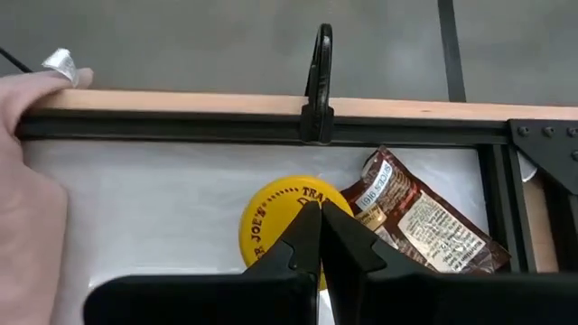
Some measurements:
Question: Project the centers of the black clamp and the brown printed packet at x=420, y=222 onto the image's horizontal axis. Which end of the resulting interval, left or right, comes from the brown printed packet at x=420, y=222? Format: JSON
Answer: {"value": "right"}

Question: For a person standing opposite the camera and facing it, which side of the black clamp is the brown printed packet at x=420, y=222 on from their point of view, right or left? Format: JSON
Answer: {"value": "left"}

Question: If the photo is cropped starting at the upper edge, would the black clamp be removed before the brown printed packet at x=420, y=222? Format: JSON
Answer: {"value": "yes"}

